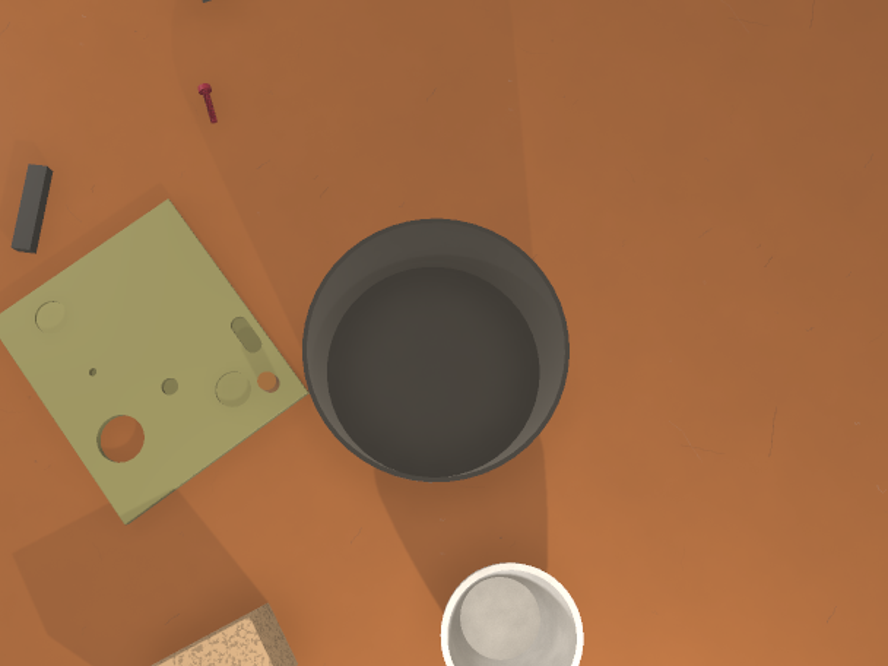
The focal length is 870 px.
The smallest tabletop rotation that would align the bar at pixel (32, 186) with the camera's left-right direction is 83 degrees.
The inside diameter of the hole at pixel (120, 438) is 39 mm.
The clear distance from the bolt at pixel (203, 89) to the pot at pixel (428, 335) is 195 mm.
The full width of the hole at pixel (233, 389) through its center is 29 mm.
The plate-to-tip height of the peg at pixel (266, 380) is 18 mm.
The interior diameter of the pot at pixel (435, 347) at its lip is 178 mm.
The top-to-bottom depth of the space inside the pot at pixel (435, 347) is 113 mm.
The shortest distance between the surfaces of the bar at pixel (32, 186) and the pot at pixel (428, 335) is 259 mm.
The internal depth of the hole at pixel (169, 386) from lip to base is 7 mm.
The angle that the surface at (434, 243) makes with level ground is 89 degrees.
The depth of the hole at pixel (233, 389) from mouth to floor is 4 mm.
